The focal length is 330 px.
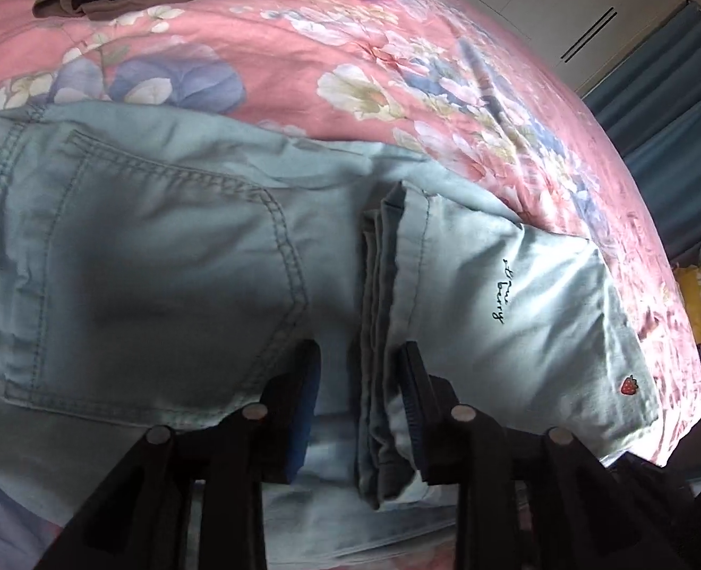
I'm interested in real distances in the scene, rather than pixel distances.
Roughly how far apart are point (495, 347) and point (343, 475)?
0.104m

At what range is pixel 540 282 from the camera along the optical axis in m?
0.194

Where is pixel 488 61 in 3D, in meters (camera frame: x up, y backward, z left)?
(0.384, -0.428, -0.236)

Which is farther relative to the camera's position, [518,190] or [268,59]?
[518,190]

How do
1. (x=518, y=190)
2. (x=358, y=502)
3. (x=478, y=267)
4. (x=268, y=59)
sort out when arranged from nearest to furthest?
(x=358, y=502) < (x=478, y=267) < (x=268, y=59) < (x=518, y=190)

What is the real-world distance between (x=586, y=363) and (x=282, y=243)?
0.224m

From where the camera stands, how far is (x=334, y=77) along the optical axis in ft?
0.698

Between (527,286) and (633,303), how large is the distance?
31.2 cm

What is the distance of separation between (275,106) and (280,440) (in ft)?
0.601

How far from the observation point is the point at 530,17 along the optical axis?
1.528 metres

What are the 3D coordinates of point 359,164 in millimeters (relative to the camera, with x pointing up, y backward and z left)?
(63, -163, -5)

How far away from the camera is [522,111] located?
1.229ft

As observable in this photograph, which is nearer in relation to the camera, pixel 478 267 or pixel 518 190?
pixel 478 267

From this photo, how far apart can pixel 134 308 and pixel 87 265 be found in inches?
0.92

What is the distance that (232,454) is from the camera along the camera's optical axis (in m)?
0.065

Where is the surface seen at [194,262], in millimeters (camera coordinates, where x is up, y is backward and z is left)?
(7, -102, 53)

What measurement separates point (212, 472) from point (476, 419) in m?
0.067

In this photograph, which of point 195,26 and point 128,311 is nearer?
point 128,311

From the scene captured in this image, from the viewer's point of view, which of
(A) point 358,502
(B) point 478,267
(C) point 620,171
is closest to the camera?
(A) point 358,502

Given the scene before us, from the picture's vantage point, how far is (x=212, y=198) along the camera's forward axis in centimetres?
11.0

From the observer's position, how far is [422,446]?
74 mm

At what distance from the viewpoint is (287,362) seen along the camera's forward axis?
0.110m

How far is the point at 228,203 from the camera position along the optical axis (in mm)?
112
